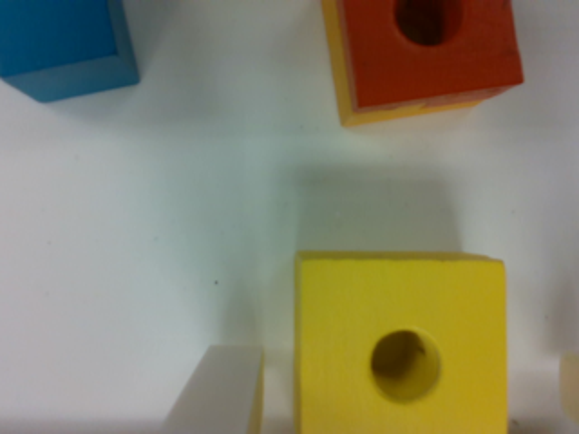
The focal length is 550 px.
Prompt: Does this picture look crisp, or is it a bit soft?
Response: A bit soft and blurry

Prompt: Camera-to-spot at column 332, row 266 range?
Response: Its depth is about 131 millimeters.

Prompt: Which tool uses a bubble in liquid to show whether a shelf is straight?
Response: A spirit level

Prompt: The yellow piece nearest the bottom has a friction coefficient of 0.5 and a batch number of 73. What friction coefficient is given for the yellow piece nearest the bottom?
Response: Its friction coefficient is given as 0.5.

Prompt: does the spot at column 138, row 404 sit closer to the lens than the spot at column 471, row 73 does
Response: nope

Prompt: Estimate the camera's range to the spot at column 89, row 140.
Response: 159 millimeters or so.

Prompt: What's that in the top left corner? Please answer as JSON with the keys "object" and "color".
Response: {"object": "block", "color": "blue"}

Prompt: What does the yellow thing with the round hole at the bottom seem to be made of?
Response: It seems to be made of painted wood.

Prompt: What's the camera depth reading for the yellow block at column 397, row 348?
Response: Maybe 155 millimeters.

